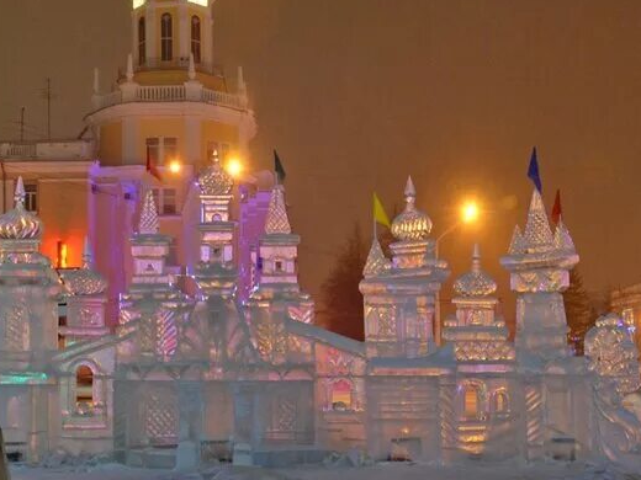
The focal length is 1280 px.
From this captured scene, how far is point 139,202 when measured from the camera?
2361 inches

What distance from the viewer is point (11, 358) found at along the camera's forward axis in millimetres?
20946

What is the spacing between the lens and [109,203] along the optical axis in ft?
203

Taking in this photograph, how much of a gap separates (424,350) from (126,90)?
1572 inches

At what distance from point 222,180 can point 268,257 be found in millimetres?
2207

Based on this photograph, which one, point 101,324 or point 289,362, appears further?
point 101,324

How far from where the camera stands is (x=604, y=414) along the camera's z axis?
19.3m

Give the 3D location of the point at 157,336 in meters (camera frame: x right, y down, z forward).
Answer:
(-2.71, 1.60, 21.20)

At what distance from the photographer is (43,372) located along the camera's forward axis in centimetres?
2099

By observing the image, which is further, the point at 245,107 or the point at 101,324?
the point at 245,107

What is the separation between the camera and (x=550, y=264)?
20005mm

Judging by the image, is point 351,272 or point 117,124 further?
point 351,272

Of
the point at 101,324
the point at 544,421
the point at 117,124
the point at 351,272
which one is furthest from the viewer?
the point at 351,272

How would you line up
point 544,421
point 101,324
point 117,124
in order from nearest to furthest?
point 544,421 → point 101,324 → point 117,124

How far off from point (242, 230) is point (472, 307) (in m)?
35.6

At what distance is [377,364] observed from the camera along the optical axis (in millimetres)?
20285

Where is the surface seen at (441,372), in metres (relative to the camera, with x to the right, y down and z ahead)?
(1.92, 2.09, 20.22)

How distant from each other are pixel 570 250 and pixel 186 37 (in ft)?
146

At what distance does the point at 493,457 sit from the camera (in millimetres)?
19903

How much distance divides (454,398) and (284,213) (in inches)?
262

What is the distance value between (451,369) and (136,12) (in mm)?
46117

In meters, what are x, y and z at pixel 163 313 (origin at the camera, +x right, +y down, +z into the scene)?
(-2.63, 1.23, 21.41)

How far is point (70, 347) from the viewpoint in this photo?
21932 millimetres
